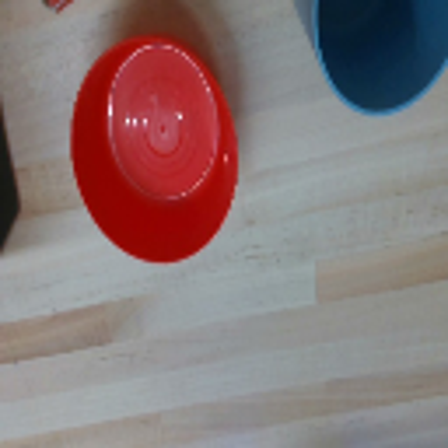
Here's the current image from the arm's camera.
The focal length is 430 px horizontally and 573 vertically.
> I'd like to know which is nearer the camera: the red bowl near (155, 145) or the blue cup near (379, 57). Use a full sentence.
When the red bowl near (155, 145) and the blue cup near (379, 57) are compared by distance to the camera, the closer is the blue cup.
> In the real world, how wide is the red bowl near (155, 145)? Use a full sentence.
From the image, the width of the red bowl near (155, 145) is estimated at 11.9 centimetres.
